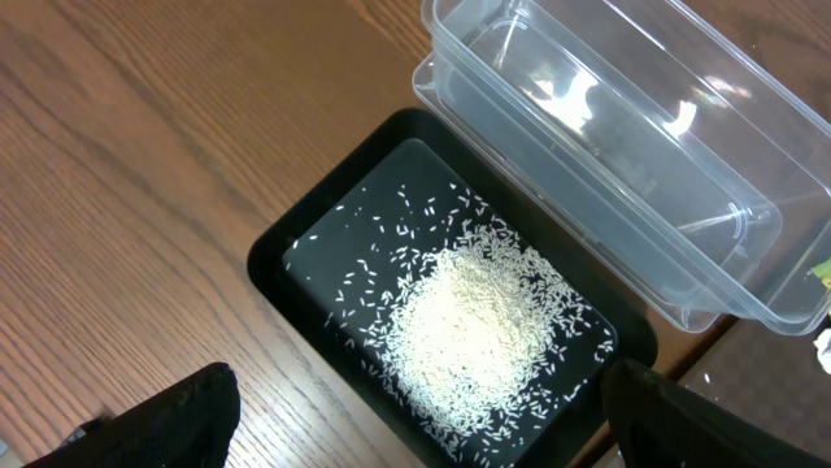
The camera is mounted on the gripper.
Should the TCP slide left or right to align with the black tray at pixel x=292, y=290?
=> For the black tray at pixel x=292, y=290, it's left.
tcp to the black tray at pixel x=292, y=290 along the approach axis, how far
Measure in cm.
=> Looks like 21.1 cm.
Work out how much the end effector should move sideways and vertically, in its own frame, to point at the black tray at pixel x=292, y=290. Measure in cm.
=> Move 10.0 cm left and 11.6 cm down.
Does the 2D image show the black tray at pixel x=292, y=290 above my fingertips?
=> Yes.
